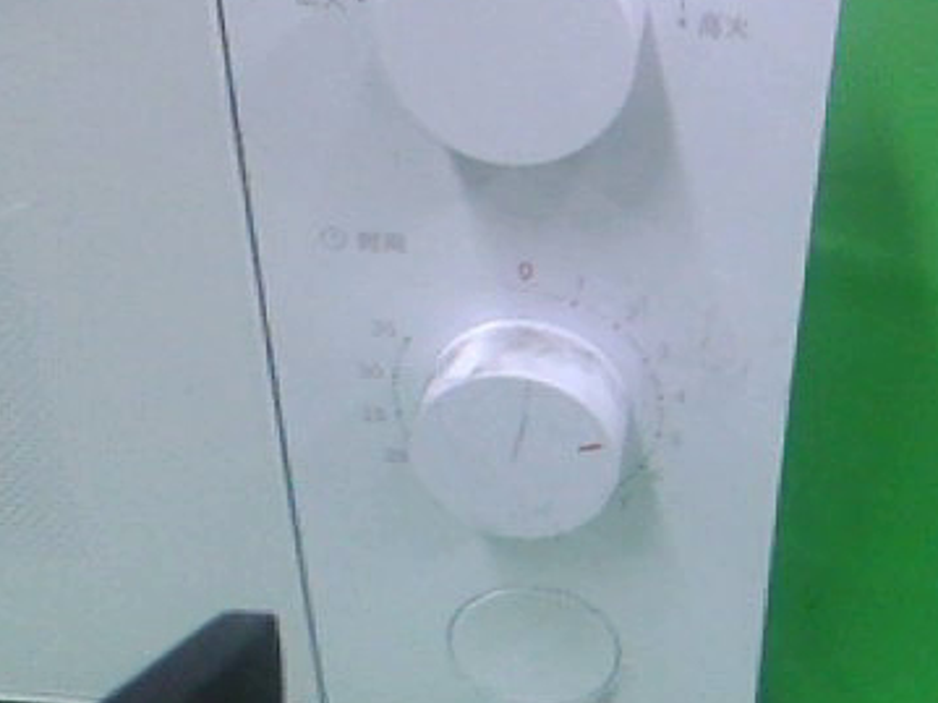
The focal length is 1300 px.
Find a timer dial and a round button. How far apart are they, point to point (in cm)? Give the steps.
Timer dial: at (513, 435), depth ≈ 21.8 cm
Round button: at (536, 646), depth ≈ 26.3 cm
Gap in the image plane ≈ 4.5 cm
Depth gap = 26.3 − 21.8 = 4.5 cm
Straight-line distance = √(gap in the image plane² + depth gap²) = √(4.5² + 4.5²) = 6.4 cm
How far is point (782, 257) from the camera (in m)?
0.216
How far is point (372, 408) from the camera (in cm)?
23.6
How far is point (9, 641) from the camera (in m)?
0.275
